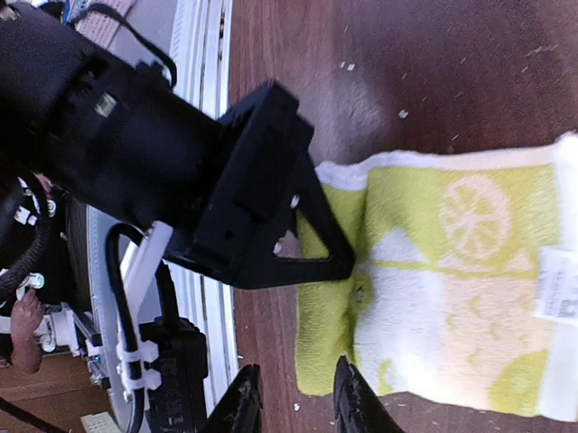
[INFO] the spot at (109, 152) or the spot at (97, 249) nearer camera: spot at (109, 152)
[INFO] the spot at (181, 93) or the spot at (283, 90) nearer camera: spot at (283, 90)
[INFO] the spot at (57, 222) or the spot at (250, 268) nearer camera: spot at (250, 268)
[INFO] the spot at (181, 93) ↔ the spot at (250, 268) distance (inches): 11.2
[INFO] the spot at (147, 195) camera depth (inches): 3.7
[INFO] straight-line distance the spot at (97, 249) to the spot at (147, 195) (inches): 23.3
[INFO] 3D dist the spot at (283, 90) to the spot at (109, 152) (inches): 2.4
